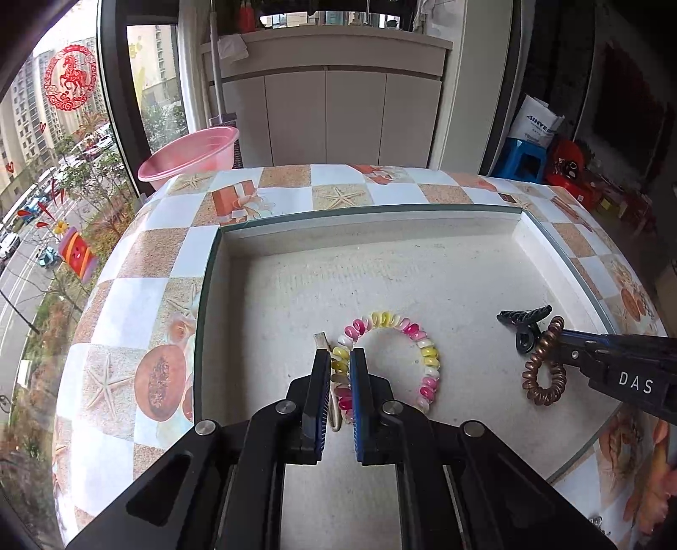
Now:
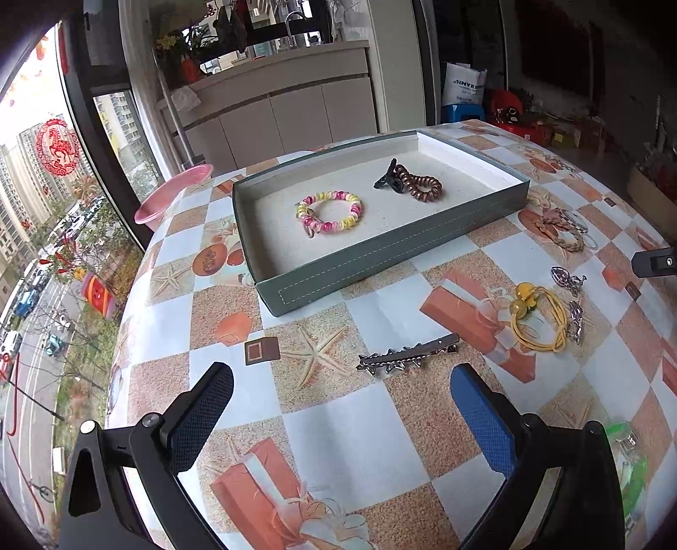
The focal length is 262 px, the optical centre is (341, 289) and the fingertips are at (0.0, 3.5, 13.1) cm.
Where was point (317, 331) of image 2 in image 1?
out of view
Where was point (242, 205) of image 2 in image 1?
[228, 267]
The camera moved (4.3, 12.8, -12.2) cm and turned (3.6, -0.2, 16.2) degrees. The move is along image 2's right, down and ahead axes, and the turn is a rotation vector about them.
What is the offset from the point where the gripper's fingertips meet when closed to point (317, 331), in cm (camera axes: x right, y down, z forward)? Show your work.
In image 1: out of view, so can't triangulate
Depth ≈ 17.7 cm
Right of the camera = (x - centre x) × depth / focal length = (317 - 341) × 17.7 / 262 = -1.6 cm
Down from the camera = (y - centre y) × depth / focal length = (331 - 289) × 17.7 / 262 = 2.8 cm
Offset = (right, down, depth) - fingertips = (-1.6, 2.8, 17.7) - (0.0, 3.5, 13.1) = (-1.6, -0.7, 4.6) cm
Between the fingers? no
